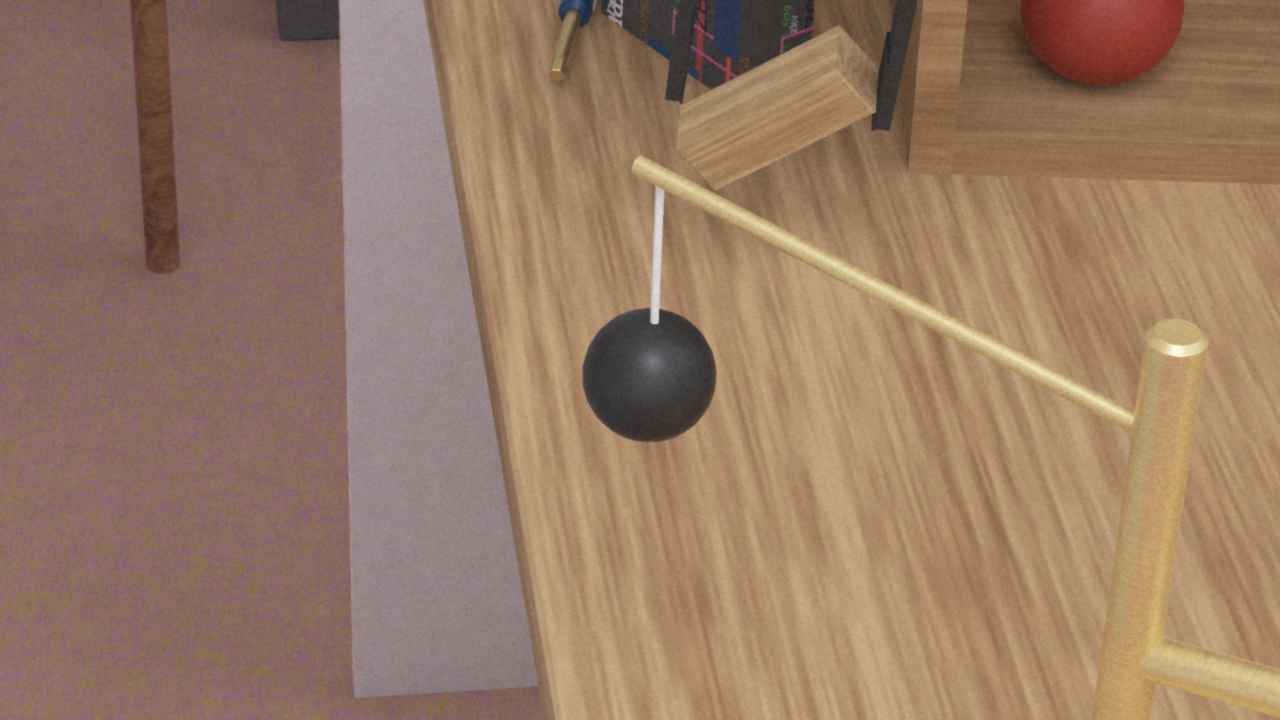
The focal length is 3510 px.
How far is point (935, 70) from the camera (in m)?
1.386
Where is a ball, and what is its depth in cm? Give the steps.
Pixel: (649, 375)
Opposite edges: (582, 375), (716, 375)
Span in pixels = 716 - 582 = 134 px
Real span ≈ 3.9 cm
Distance = focal length * real span / span in pixels = 3510 * 3.9 / 134 = 102.2 cm
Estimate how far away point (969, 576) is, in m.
1.205
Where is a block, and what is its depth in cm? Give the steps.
Pixel: (777, 108)
Opposite edges: (683, 156), (871, 61)
Span in pixels = sqrt((871 - 683)^2 + (156 - 61)^2) = 211 px
Real span ≈ 7.8 cm
Distance = focal length * real span / span in pixels = 3510 * 7.8 / 211 = 129.8 cm
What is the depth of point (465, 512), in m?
2.369
